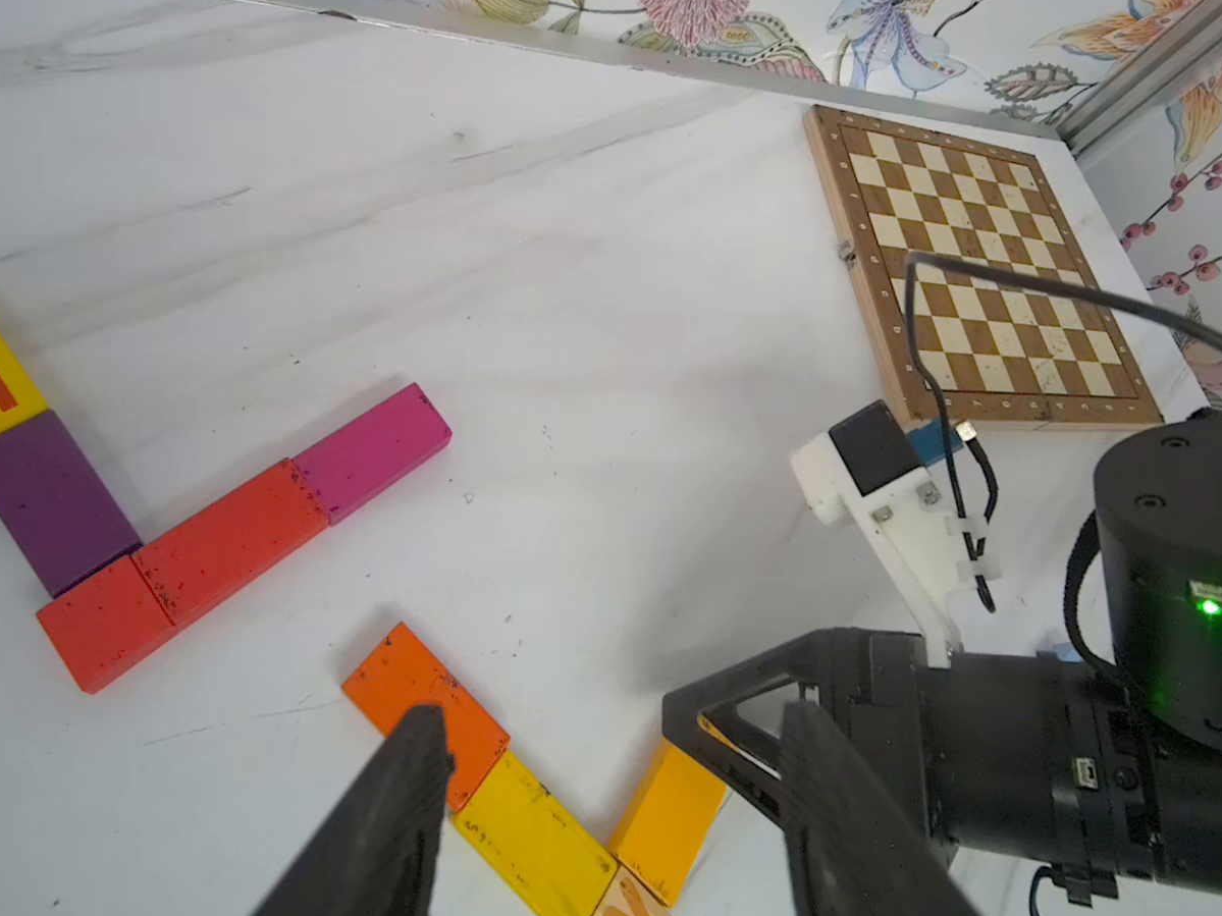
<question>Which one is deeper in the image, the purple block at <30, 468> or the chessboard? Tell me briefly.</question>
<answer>Looks like the chessboard.</answer>
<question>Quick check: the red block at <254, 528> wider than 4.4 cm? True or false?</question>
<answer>False.</answer>
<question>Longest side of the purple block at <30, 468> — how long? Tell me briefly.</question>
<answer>I'd put the purple block at <30, 468> at 5.9 cm.</answer>
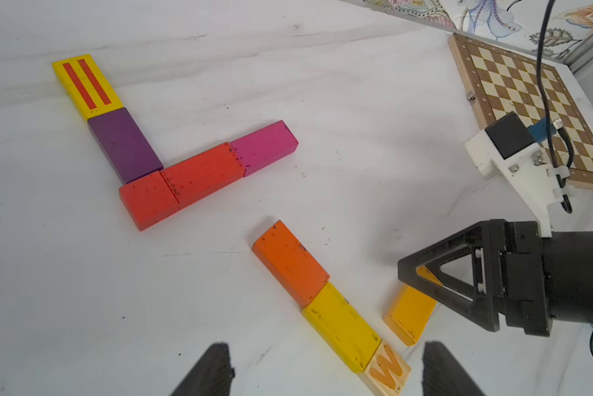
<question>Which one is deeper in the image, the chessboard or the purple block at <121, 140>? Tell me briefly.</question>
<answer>Looks like the chessboard.</answer>
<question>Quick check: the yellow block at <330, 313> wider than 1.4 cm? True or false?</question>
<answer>True.</answer>
